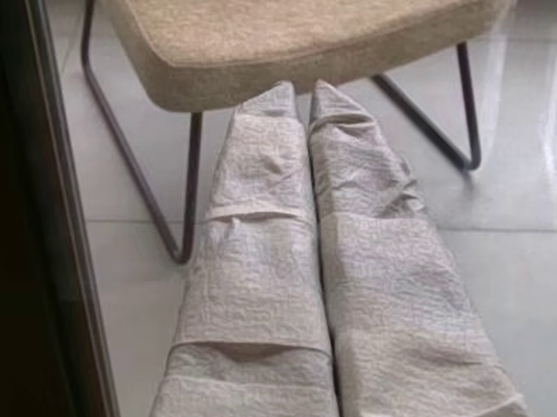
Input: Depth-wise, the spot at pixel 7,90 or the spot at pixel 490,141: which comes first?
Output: The spot at pixel 7,90.
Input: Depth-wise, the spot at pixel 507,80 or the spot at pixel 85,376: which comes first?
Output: The spot at pixel 85,376.
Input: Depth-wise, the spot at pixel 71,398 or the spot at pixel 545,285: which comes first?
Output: The spot at pixel 71,398.
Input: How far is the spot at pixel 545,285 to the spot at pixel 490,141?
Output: 0.33 m.
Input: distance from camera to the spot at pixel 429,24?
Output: 1.34 m.
